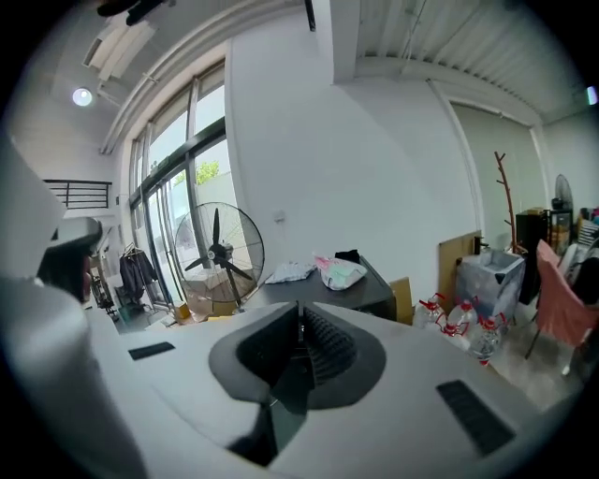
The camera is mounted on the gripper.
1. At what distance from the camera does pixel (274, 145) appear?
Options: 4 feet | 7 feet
4 feet
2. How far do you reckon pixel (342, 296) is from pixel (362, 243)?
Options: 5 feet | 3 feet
3 feet
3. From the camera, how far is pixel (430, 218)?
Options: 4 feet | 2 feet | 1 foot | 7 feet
4 feet
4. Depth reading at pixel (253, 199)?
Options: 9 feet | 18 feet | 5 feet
5 feet
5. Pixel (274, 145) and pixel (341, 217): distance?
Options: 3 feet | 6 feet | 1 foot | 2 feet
3 feet
